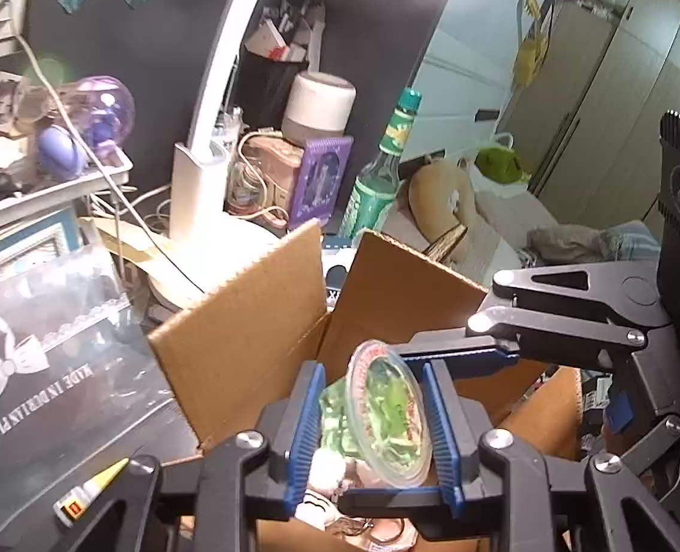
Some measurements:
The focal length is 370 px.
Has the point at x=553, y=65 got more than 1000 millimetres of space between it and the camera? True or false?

true

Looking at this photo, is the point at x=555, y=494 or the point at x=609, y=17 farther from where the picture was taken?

the point at x=609, y=17

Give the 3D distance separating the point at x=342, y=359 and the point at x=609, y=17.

2788 millimetres

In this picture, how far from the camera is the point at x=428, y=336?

129 millimetres

